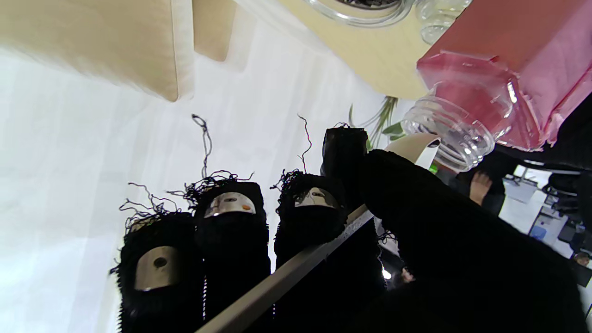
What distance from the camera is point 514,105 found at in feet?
0.397

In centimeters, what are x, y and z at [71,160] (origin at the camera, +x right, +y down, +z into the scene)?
(-31.5, -0.8, 35.9)

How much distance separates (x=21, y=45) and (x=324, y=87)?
23.70 inches

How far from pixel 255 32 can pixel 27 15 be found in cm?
34.5

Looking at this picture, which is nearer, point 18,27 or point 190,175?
point 18,27

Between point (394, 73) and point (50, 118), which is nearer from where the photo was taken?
point (50, 118)

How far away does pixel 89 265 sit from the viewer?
1.345ft

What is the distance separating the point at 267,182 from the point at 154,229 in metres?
0.582

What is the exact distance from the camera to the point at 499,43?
0.118m

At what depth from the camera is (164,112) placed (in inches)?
16.97

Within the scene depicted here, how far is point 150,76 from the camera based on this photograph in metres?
0.402

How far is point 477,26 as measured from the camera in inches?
5.02

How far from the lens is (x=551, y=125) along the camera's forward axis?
0.411ft

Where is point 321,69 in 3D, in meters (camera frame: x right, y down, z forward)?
(0.081, -0.266, 0.692)

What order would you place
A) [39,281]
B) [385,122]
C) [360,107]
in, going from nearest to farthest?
[39,281] < [360,107] < [385,122]

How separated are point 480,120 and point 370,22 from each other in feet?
0.409

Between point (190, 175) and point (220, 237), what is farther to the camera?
point (190, 175)

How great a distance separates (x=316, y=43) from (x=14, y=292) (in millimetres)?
743

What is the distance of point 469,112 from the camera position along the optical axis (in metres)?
0.129

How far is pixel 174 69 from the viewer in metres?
0.424

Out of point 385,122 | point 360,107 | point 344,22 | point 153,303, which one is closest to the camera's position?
point 153,303

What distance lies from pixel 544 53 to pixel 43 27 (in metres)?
0.481

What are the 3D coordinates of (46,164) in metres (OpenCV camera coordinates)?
(-0.335, -0.002, 0.340)
